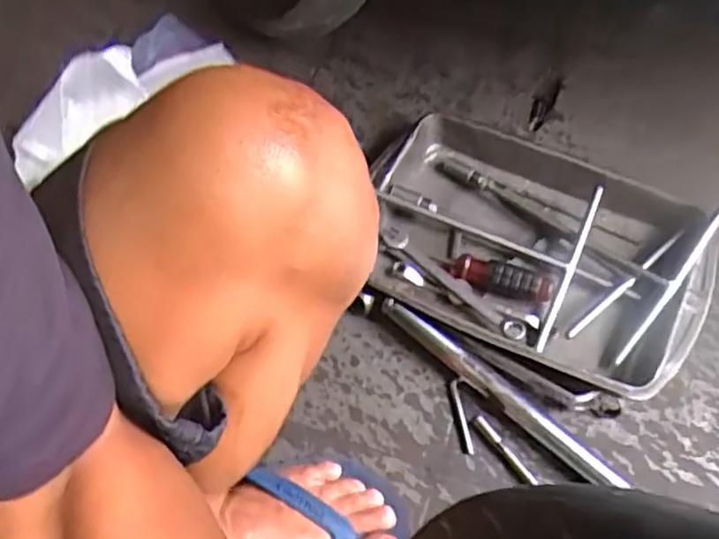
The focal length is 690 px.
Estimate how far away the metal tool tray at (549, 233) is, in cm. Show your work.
Edge pixels: (372, 173), (708, 312)
Actual size ≈ 39.6 cm
Size in pixels = √((708 - 372)² + (312 - 173)²) = 364 px
Depth = focal length · actual size / size in pixels = 690 · 39.6 / 364 = 75.1 cm
